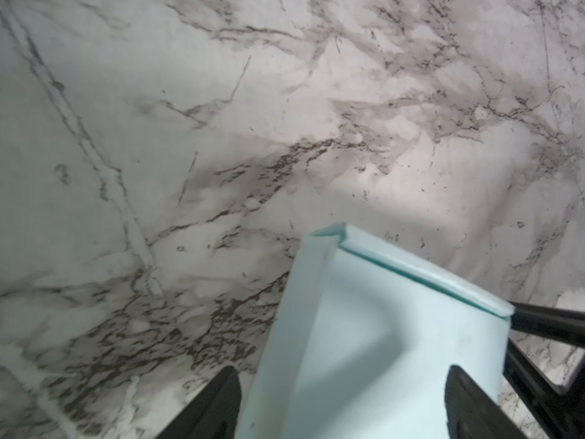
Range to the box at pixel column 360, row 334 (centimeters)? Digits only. 9.7
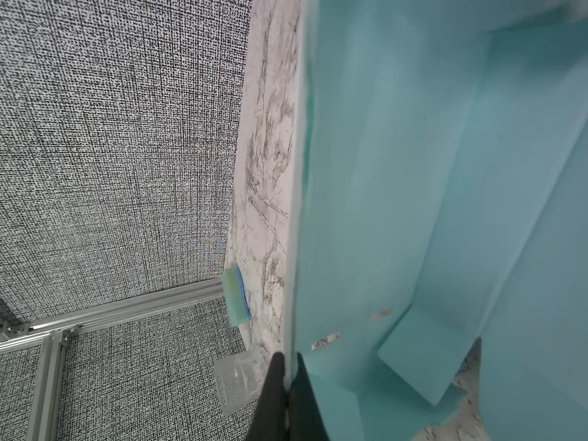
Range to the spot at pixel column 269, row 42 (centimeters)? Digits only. 31.2
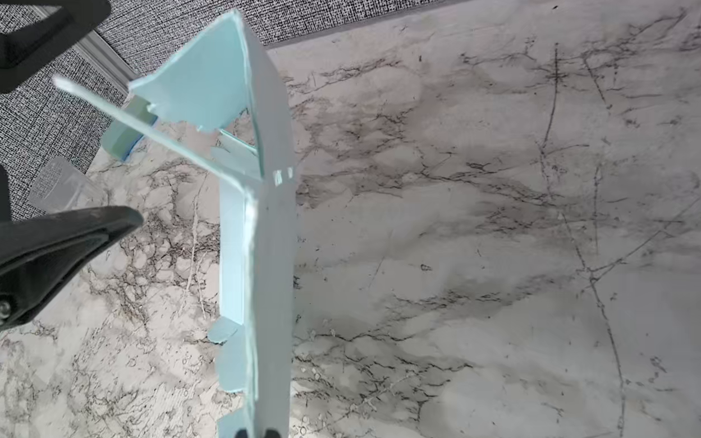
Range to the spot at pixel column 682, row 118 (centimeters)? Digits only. 31.1
